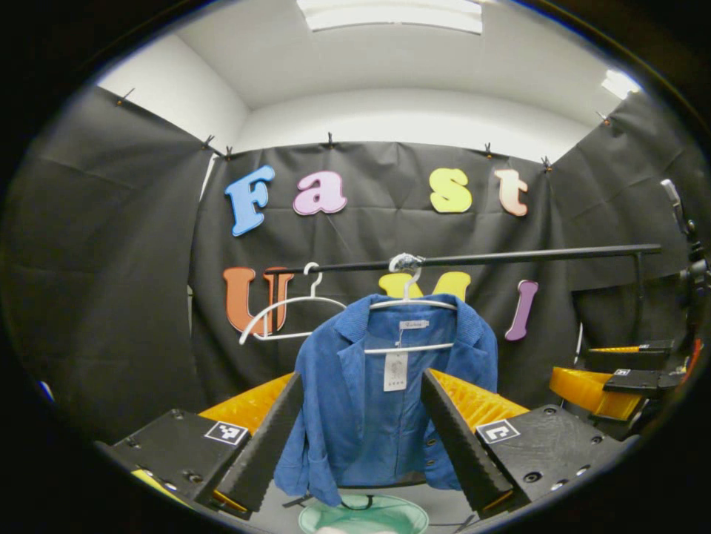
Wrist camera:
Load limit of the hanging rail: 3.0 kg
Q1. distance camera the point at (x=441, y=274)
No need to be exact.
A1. 79 cm

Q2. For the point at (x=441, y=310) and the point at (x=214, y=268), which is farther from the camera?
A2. the point at (x=214, y=268)

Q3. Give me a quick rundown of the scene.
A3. A blue jacket with a tag hangs on a white hanger from a black rail, with an empty white hanger beside it. Black and orange gripper fingers reach in from both sides at the bottom. Behind is a black cloth backdrop with big colorful letters, and there are lights on the white ceiling.

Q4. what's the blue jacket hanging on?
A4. A white hanger on the black rail

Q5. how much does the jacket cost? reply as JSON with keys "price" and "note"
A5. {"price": null, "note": "can't tell the price from the photo"}

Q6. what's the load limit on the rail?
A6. 3.0 kg

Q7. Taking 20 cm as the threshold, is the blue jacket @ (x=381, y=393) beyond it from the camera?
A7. yes

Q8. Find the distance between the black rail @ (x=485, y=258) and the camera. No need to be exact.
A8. 30 cm

